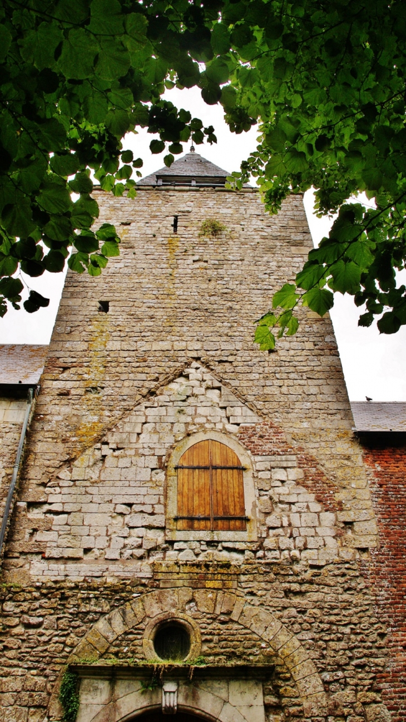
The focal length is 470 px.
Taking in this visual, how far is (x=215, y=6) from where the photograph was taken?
291 centimetres

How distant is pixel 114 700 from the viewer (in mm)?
4477

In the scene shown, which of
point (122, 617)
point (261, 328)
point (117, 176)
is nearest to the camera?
point (261, 328)

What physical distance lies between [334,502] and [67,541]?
3.26 metres

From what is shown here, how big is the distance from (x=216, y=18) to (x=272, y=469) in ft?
15.6

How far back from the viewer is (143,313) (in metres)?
7.34

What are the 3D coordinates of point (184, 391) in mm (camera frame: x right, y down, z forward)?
(-262, 427, 6566)

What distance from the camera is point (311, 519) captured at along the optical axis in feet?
18.6

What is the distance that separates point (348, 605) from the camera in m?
5.13

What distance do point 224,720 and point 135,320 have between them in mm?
5105

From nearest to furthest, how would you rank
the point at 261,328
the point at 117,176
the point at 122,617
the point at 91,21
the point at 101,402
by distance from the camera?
the point at 91,21 → the point at 261,328 → the point at 117,176 → the point at 122,617 → the point at 101,402

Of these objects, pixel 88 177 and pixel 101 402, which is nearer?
pixel 88 177

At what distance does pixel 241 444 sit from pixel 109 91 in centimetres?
440

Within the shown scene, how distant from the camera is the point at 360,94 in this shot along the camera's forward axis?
3.28m

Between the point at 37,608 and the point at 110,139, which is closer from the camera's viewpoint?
the point at 110,139

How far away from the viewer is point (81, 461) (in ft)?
19.6

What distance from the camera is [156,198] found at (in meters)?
8.97

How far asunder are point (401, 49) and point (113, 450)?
502 cm

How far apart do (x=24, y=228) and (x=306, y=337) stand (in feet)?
17.8

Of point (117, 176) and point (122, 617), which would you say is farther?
point (122, 617)

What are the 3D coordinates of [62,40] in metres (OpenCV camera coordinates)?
(-0.67, -1.54, 2.24)

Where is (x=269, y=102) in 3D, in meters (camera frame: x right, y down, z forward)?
(0.62, -2.42, 4.35)

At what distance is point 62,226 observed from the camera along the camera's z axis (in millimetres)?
2818
